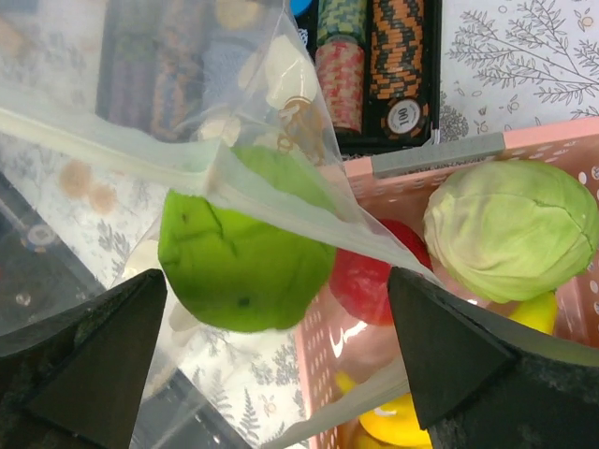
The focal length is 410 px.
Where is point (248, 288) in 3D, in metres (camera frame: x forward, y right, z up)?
(0.130, -0.017, -0.021)

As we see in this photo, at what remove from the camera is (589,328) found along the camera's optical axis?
29.9 cm

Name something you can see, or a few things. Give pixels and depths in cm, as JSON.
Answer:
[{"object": "pale green cabbage", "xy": [512, 227], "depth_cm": 23.0}, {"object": "red apple", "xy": [366, 278], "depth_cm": 27.6}, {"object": "green lime", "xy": [247, 248], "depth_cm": 12.7}]

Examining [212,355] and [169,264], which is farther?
[212,355]

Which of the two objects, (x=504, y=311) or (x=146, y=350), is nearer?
(x=146, y=350)

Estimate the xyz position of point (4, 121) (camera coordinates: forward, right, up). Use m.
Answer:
(0.084, -0.064, 0.023)

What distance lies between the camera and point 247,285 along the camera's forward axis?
12.9cm

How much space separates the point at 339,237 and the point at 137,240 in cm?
30.4

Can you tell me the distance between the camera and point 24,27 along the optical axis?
1.407ft

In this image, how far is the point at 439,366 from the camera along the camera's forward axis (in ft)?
0.35

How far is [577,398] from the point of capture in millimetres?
58

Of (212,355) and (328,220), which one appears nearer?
(328,220)

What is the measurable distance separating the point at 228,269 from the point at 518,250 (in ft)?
0.58

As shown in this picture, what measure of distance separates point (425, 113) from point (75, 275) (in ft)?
1.16

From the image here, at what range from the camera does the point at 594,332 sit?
295 mm

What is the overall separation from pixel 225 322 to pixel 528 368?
0.308 ft

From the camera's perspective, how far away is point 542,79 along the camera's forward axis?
329mm

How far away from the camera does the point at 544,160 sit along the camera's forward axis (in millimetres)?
275
